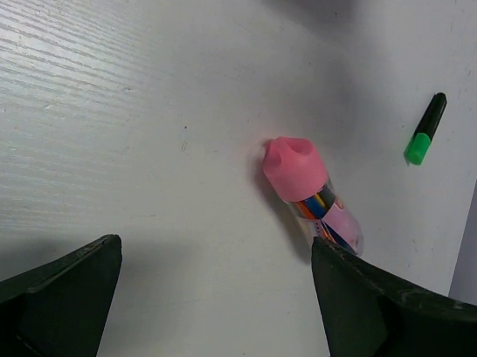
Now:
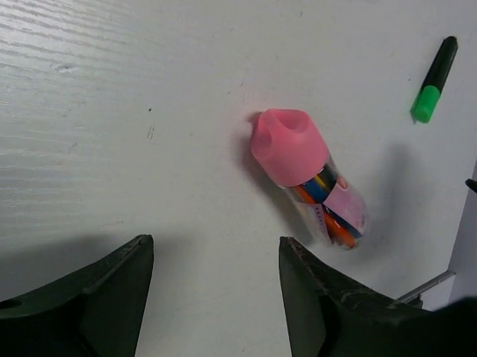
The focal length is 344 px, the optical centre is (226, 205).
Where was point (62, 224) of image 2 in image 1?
[109, 210]
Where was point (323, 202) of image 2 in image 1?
[322, 219]
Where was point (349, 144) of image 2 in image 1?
[348, 176]
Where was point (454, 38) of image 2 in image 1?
[444, 95]
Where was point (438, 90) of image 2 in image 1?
[429, 137]
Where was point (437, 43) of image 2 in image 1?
[428, 97]
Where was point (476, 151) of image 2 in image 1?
[469, 198]
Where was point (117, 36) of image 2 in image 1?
[167, 69]
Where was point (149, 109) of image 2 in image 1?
[185, 127]
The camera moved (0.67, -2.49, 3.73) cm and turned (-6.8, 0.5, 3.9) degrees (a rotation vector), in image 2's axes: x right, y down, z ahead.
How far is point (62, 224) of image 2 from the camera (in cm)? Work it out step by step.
Match in image 1: (109, 210)
Lens distortion: small
Corrected for the turn = (109, 210) rotated by (6.8, -0.5, -3.9) degrees = (104, 177)
Shift in y = 177 − 224 = -47 px
Pixels from centre = 177 − 205 = -28 px
Depth = (focal length × move down − pixels from centre × move ahead) / shift = (344 × (-2.49) − (-28) × 3.73) / (-47) = (-856.56 − (-104.44)) / (-47) = -752.12 / (-47) = 16.0 cm
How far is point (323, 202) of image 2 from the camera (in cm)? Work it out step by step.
Match in image 1: (322, 219)
Lens distortion: small
Corrected for the turn = (322, 219) rotated by (6.8, -0.5, -3.9) degrees = (318, 172)
Shift in y = 172 − 202 = -30 px
Pixels from centre = 172 − 205 = -33 px
Depth = (focal length × move down − pixels from centre × move ahead) / shift = (344 × (-2.49) − (-33) × 3.73) / (-30) = (-856.56 − (-123.09)) / (-30) = -733.47 / (-30) = 24.4 cm
